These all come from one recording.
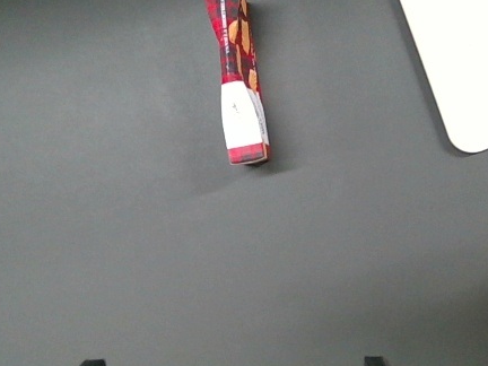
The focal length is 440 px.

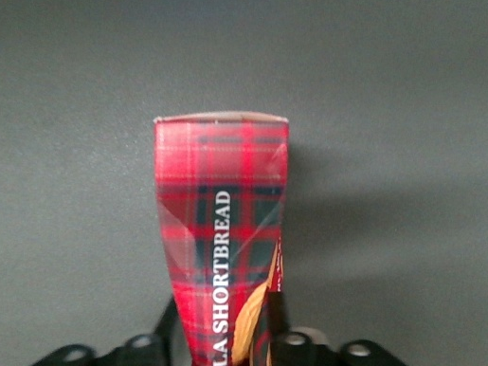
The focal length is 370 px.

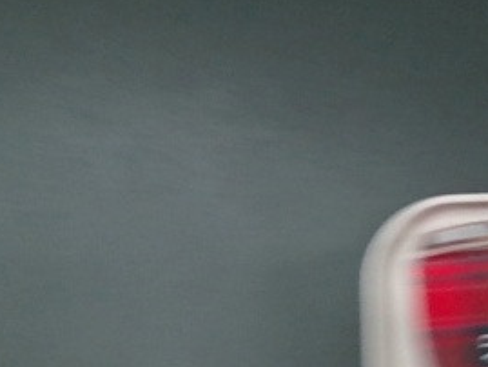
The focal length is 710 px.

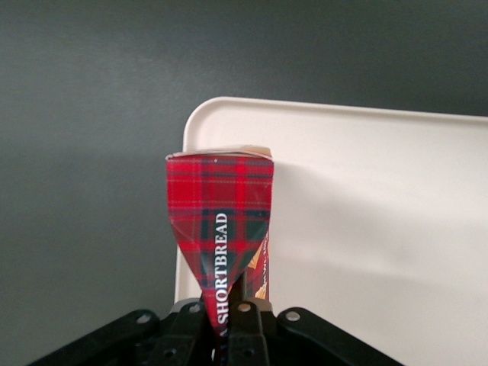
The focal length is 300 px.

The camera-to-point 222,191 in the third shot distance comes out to 30.2 centimeters.
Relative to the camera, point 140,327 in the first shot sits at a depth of 61.6 centimeters.
